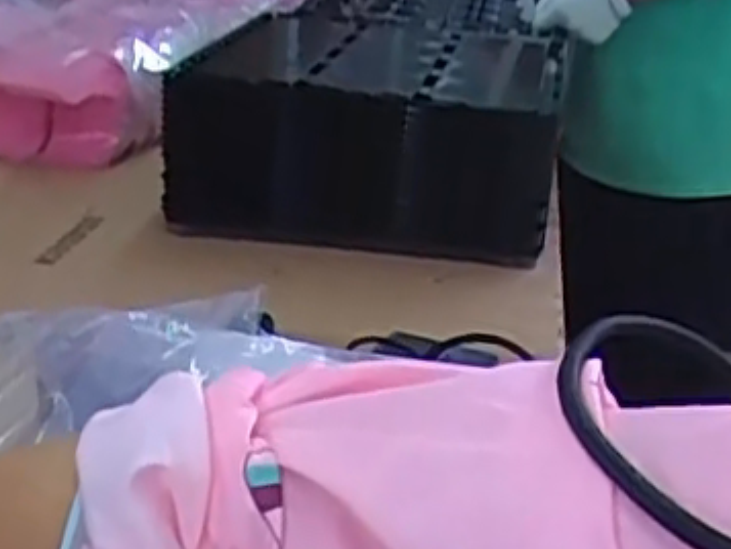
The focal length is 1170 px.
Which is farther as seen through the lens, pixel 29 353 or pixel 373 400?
pixel 29 353

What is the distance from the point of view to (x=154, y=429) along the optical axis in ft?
0.91

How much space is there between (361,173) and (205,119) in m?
0.17

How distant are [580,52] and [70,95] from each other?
22.70 inches

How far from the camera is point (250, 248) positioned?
1.04 m

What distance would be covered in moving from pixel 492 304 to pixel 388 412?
686 millimetres

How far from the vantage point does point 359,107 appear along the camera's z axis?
100.6cm

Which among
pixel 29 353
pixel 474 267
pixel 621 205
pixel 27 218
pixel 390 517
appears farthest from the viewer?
pixel 621 205

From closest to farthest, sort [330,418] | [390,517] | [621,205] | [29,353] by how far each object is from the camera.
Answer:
1. [390,517]
2. [330,418]
3. [29,353]
4. [621,205]

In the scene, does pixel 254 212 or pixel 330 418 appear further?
pixel 254 212

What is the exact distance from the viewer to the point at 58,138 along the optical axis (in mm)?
1236

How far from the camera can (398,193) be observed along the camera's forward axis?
1.15 m

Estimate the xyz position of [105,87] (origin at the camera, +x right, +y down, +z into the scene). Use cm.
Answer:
(-26.3, -19.0, 119.1)

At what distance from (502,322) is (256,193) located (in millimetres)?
240

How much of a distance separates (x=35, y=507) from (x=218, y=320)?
37.1 cm

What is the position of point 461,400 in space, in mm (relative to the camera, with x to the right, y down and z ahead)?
(24, 32, 292)

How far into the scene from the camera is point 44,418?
0.61 metres

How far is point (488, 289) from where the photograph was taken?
3.162 feet

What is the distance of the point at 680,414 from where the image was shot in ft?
0.90

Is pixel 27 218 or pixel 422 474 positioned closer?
pixel 422 474

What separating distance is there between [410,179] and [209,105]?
0.21m

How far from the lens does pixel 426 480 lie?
271mm

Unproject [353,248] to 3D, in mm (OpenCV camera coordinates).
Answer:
(-11, -22, 1007)
